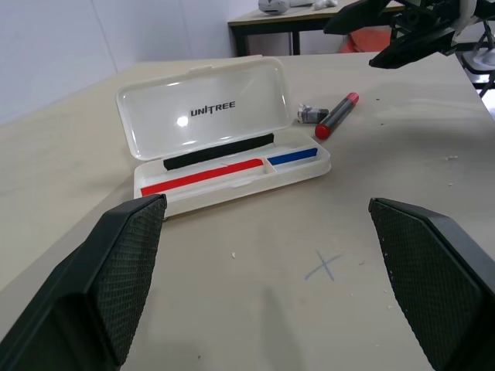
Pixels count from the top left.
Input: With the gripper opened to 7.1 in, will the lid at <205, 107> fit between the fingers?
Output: Yes
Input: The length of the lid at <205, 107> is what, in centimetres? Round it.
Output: 18 cm
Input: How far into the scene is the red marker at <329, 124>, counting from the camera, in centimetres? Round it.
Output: 36 cm
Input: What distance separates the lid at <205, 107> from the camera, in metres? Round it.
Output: 0.32 m
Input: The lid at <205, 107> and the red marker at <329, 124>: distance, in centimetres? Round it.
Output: 15 cm
